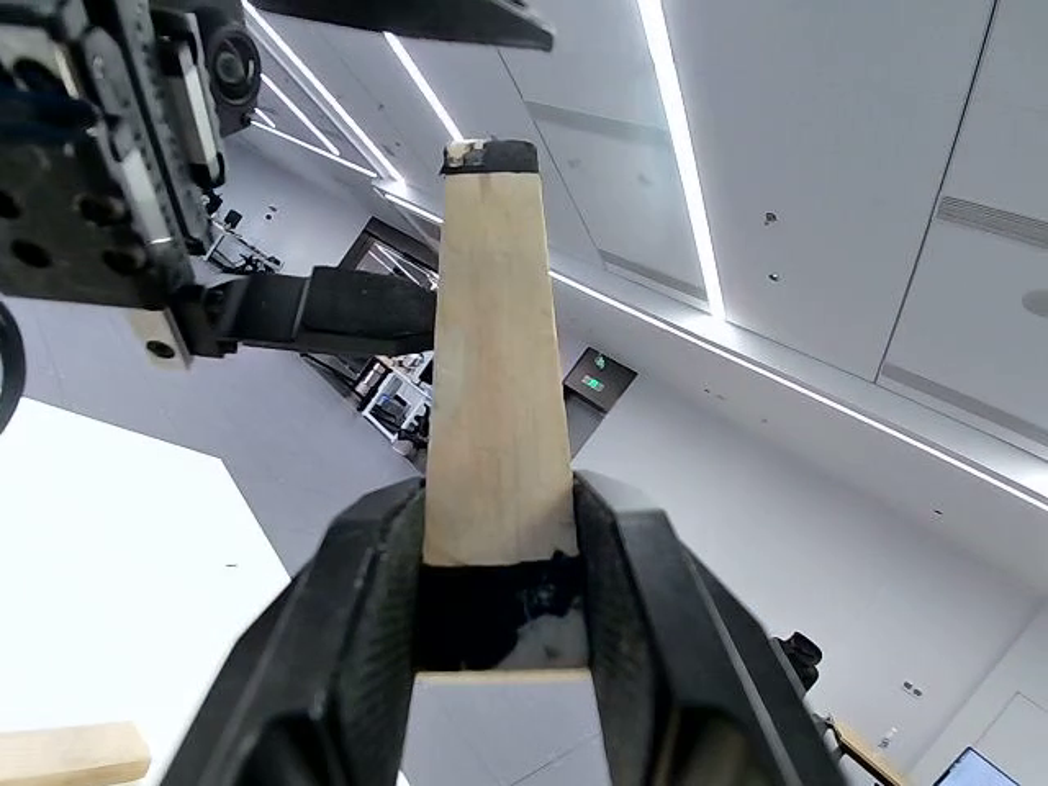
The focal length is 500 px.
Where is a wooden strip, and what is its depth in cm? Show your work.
Location: (500, 457)
Edge pixels: (436, 368), (559, 368)
Span in pixels = 559 - 436 = 123 px
Actual span ≈ 2.6 cm
Depth = focal length × actual span / span in pixels = 500 × 2.6 / 123 = 10.6 cm
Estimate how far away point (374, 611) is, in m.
0.06
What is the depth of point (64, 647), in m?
0.37
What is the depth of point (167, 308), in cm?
13.1
